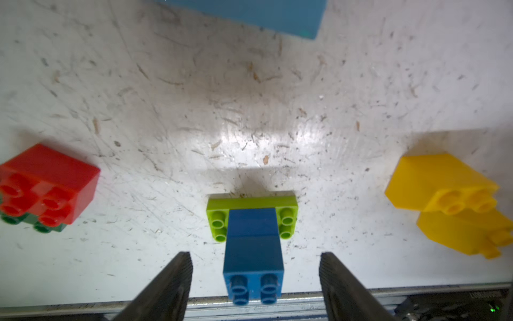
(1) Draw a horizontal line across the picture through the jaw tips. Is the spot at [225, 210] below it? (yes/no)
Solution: no
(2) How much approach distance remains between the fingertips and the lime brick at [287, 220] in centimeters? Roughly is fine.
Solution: 3 centimeters
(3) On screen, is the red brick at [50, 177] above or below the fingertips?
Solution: above
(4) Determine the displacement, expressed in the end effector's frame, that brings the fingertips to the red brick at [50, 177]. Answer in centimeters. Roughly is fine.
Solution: left by 11 centimeters, up by 4 centimeters and forward by 2 centimeters
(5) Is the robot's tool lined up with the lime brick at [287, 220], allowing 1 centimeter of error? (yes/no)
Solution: no
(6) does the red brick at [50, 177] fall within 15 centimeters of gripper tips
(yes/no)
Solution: yes
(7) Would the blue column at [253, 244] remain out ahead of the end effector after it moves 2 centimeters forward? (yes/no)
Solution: no
